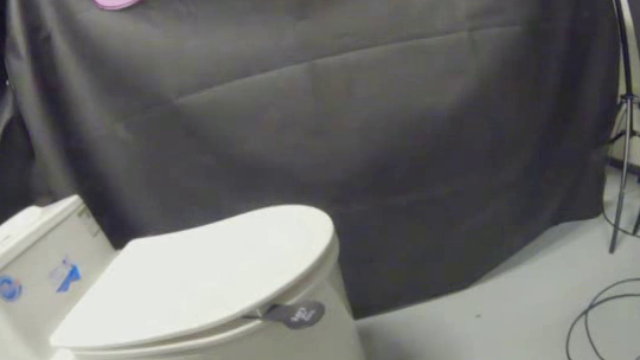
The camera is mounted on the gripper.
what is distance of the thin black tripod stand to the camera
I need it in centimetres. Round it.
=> 66 cm.
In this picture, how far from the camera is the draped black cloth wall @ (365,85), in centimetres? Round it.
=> 74 cm.
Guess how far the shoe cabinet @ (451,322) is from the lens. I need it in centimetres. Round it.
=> The camera can't see the shoe cabinet from here.
